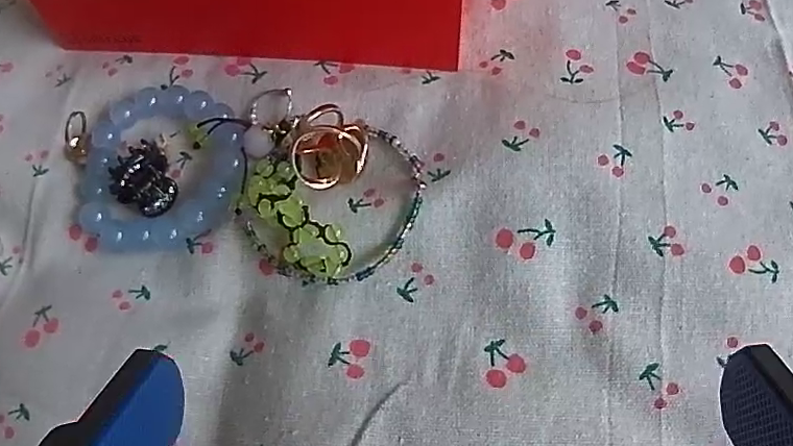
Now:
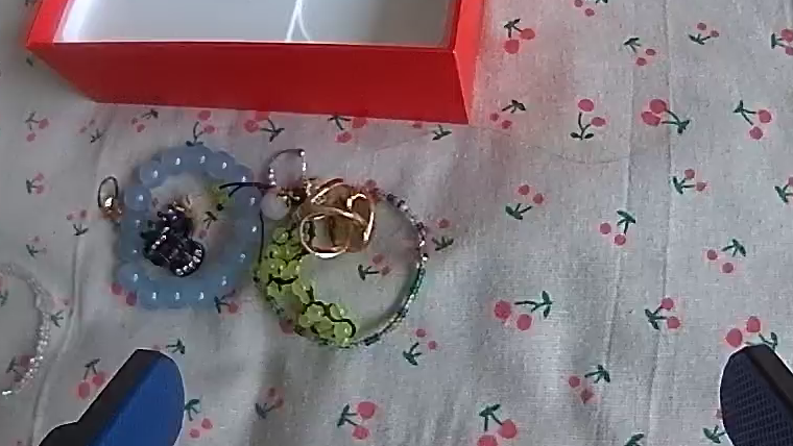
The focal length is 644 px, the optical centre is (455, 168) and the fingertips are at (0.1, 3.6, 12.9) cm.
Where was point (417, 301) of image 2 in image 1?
[413, 232]
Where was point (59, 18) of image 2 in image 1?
out of view
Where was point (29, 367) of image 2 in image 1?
out of view
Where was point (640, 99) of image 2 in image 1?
[624, 51]
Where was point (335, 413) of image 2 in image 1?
[325, 352]
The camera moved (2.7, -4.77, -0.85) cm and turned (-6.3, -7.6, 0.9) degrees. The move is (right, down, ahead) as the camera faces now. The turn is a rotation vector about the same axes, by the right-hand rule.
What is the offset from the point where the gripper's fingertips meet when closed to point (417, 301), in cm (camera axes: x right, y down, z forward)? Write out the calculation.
Match in image 1: (413, 232)
Lens distortion: small
Corrected for the turn = (413, 232) rotated by (6.3, 7.6, -0.9) degrees = (499, 161)
Disparity in y = 161 - 301 = -140 px
Pixels from centre = 161 - 168 = -7 px
Depth = (focal length × move down - pixels from centre × move ahead) / disparity = (644 × (-4.77) - (-7) × (-0.85)) / (-140) = (-3071.88 - 5.95) / (-140) = -3077.83 / (-140) = 22.0 cm
Right of the camera = (x - centre x) × depth / focal length = (417 - 455) × 22.0 / 644 = -1.3 cm
Down from the camera = (y - centre y) × depth / focal length = (301 - 168) × 22.0 / 644 = 4.5 cm
Offset = (right, down, depth) - fingertips = (-1.3, 4.5, 22.0) - (0.1, 3.6, 12.9) = (-1.4, 0.9, 9.1) cm
Would closing now pinch that exact spot? no
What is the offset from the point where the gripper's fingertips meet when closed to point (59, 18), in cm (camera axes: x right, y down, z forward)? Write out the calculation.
Match in image 1: out of view, so can't triangulate
Estimated depth ≈ 23.2 cm
Right of the camera ≈ -16.9 cm
Down from the camera ≈ -6.4 cm
Offset = (right, down, depth) - fingertips = (-16.9, -6.4, 23.2) - (0.1, 3.6, 12.9) = (-17.0, -10.0, 10.3) cm
Would closing now pinch that exact spot? no
